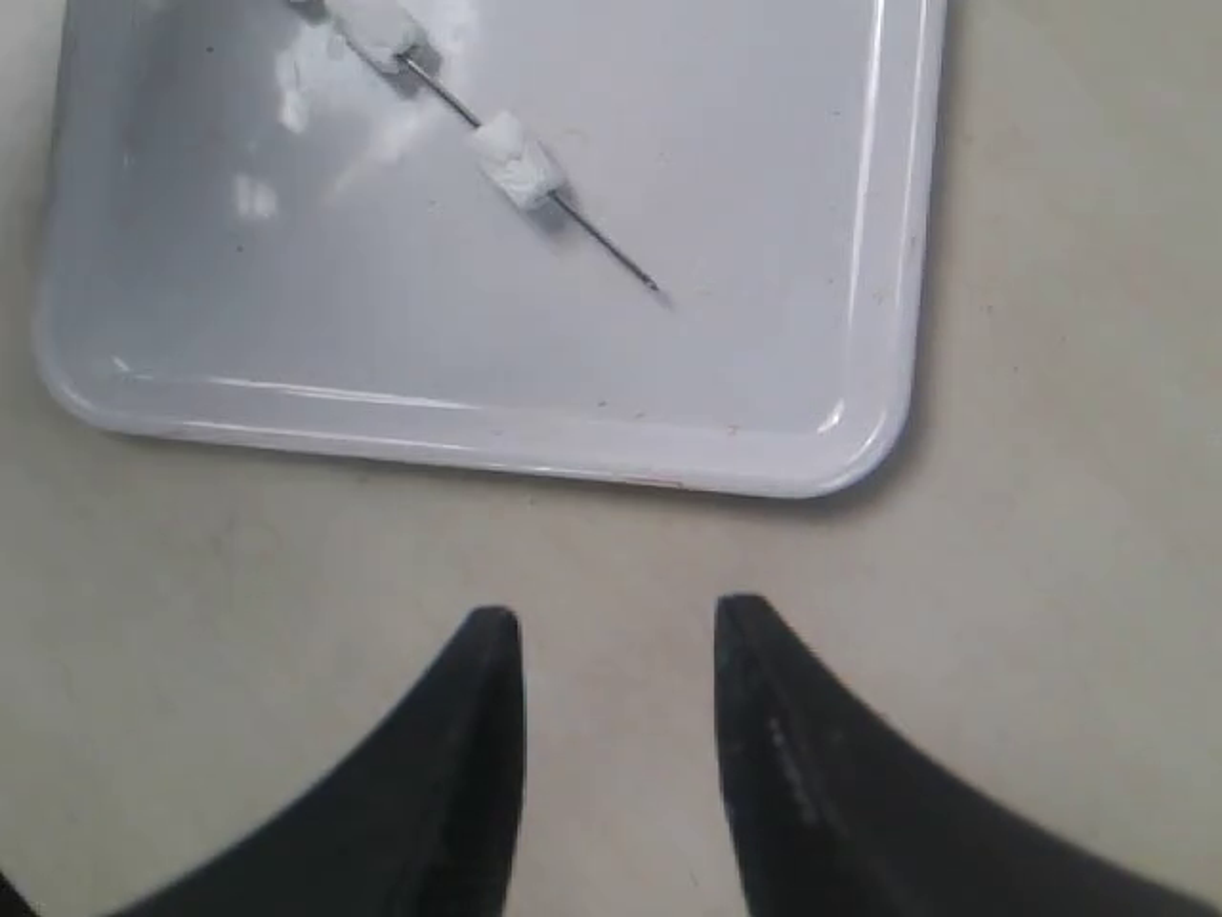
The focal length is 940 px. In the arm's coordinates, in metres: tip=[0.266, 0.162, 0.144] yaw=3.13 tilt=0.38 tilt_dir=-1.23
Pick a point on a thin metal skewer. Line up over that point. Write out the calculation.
Thin metal skewer: pixel (426, 77)
Spot straight below the gripper: (675, 536)
Error right in the image ~ -0.079 m
Error up in the image ~ 0.136 m
Image right, in the arm's axes = (cos(yaw), sin(yaw)) = (cos(3.13), sin(3.13)) = (-1.000, 0.012)
Image up, in the arm's axes = (-sin(yaw), cos(yaw)) = (-0.012, -1.000)
Move = error right * image right + error up * image up = -0.079 * (-1.000, 0.012) + 0.136 * (-0.012, -1.000) = (0.077, -0.137) m
New position = tip + move = (0.266, 0.162) + (0.077, -0.137) = (0.343, 0.025) m
Distance to move = sqrt(0.077**2 + (-0.137)**2) = 0.157 m
Already lined up (within 0.02 m)? 0.157 >= 0.02, so no
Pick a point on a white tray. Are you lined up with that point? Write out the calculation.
White tray: pixel (287, 268)
Spot straight below the gripper: (675, 536)
Error right in the image ~ -0.122 m
Error up in the image ~ 0.079 m
Image right, in the arm's axes = (cos(yaw), sin(yaw)) = (cos(3.13), sin(3.13)) = (-1.000, 0.012)
Image up, in the arm's axes = (-sin(yaw), cos(yaw)) = (-0.012, -1.000)
Move = error right * image right + error up * image up = -0.122 * (-1.000, 0.012) + 0.079 * (-0.012, -1.000) = (0.121, -0.080) m
New position = tip + move = (0.266, 0.162) + (0.121, -0.080) = (0.387, 0.082) m
Distance to move = sqrt(0.121**2 + (-0.080)**2) = 0.145 m
Lined up (within 0.02 m)? 0.145 >= 0.02, so no
